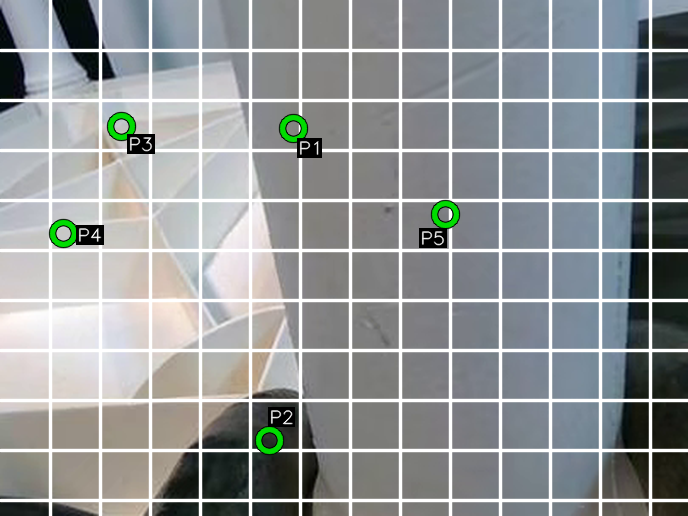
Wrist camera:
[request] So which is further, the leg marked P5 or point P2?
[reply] Point P2.
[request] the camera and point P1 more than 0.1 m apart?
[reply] No.
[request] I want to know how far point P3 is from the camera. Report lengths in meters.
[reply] About 0.470 m.
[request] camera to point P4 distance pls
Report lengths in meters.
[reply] About 0.300 m.
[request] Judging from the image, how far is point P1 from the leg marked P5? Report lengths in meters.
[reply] About 0.015 m.
